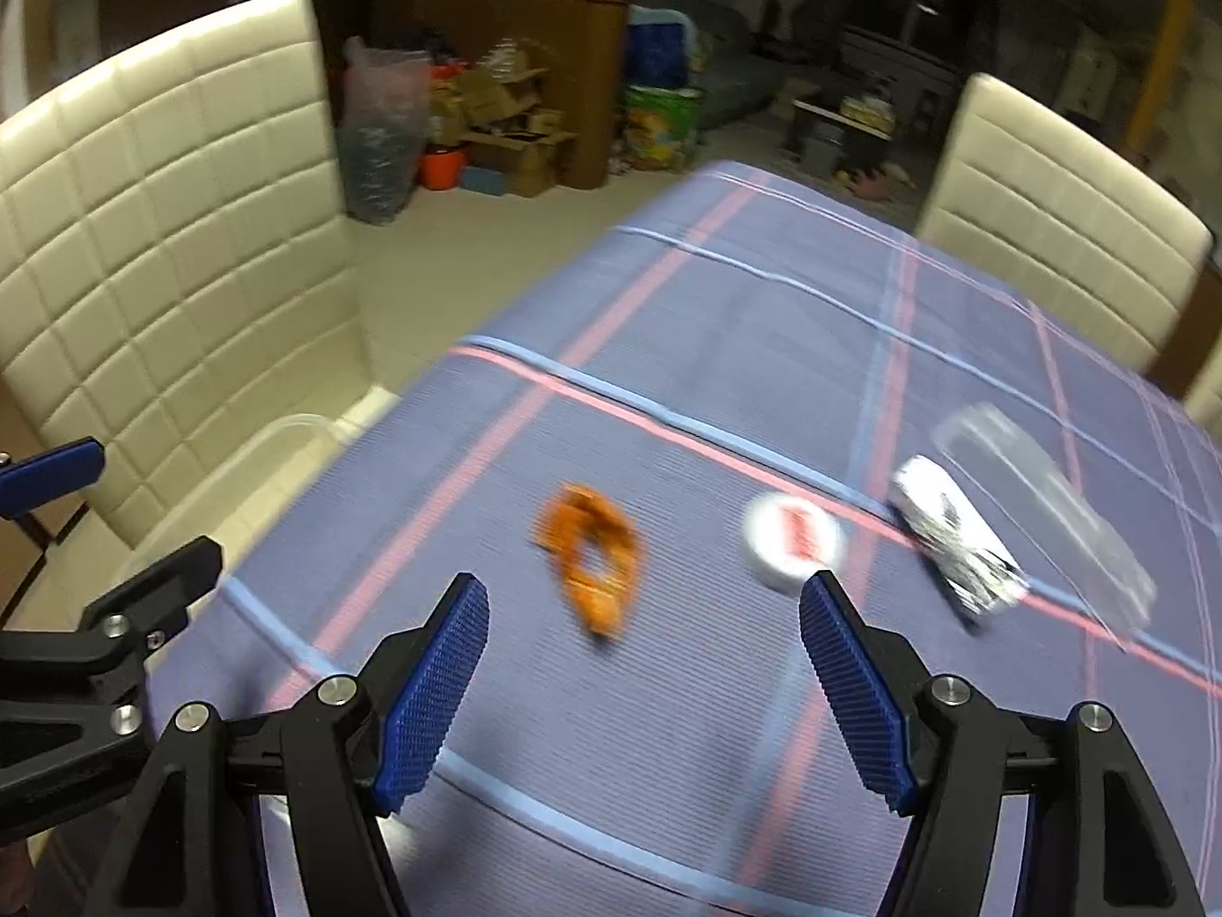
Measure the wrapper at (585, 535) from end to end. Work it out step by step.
Actual size: about 5.0 cm
Edge pixels: (560, 489), (628, 614)
Apparent size = sqrt((628 - 560)^2 + (614 - 489)^2) = 142 px
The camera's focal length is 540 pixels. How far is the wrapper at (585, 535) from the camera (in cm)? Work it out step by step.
Depth = focal length * actual size / apparent size = 540 * 5.0 / 142 = 19.0 cm
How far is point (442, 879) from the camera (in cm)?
11.5
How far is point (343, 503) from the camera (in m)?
0.20
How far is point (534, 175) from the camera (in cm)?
198.6
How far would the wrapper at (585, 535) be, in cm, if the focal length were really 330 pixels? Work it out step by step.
Depth = focal length * actual size / apparent size = 330 * 5.0 / 142 = 11.6 cm
